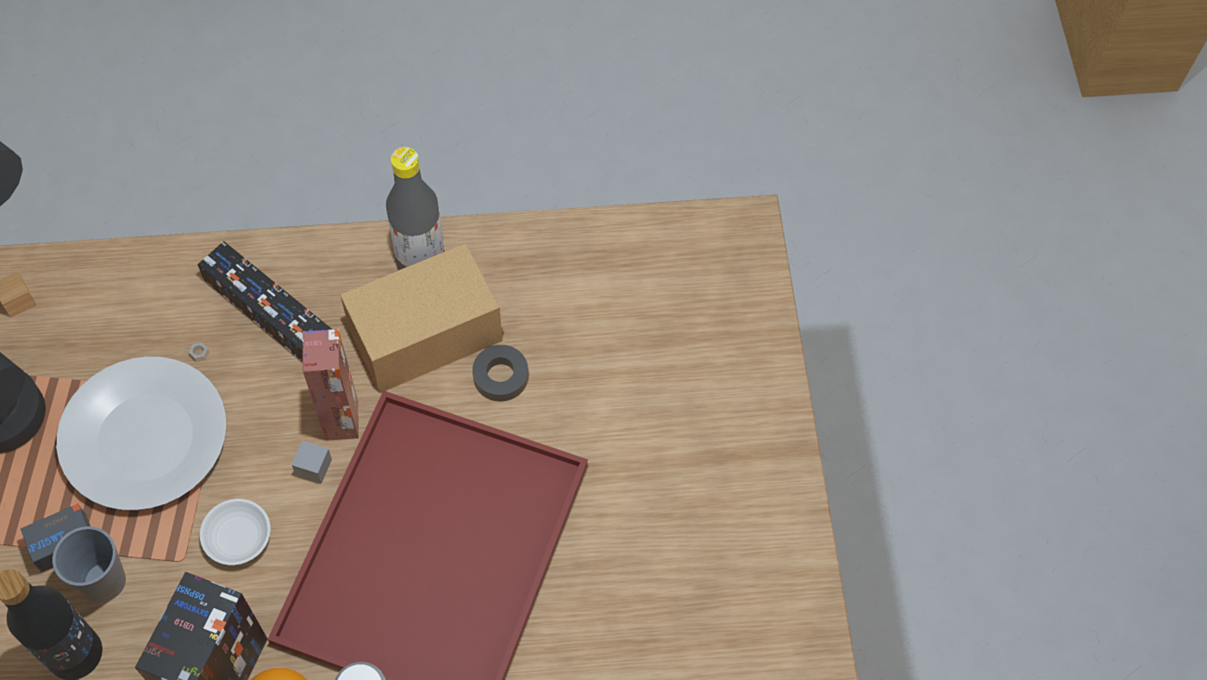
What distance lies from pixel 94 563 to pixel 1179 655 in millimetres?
1782

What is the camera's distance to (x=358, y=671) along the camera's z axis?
1.58 meters

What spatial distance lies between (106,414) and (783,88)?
171.4cm

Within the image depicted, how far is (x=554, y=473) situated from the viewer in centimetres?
182.2

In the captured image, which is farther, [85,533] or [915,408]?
[915,408]

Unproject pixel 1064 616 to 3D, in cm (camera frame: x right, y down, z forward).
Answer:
(77.5, 46.4, 266.4)

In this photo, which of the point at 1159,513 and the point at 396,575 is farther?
the point at 1159,513

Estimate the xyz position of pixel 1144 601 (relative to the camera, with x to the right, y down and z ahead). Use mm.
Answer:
(915, 441, 2680)

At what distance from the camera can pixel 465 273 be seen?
6.054 ft

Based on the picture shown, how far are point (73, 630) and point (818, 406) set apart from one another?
1.54m

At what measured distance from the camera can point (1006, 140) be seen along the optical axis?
310.6 centimetres

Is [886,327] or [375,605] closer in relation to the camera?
[375,605]

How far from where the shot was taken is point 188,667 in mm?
1553

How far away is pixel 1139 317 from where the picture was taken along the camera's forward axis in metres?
2.93

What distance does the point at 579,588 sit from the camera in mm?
1763

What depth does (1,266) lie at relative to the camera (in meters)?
1.94

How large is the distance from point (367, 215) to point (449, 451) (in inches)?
49.14
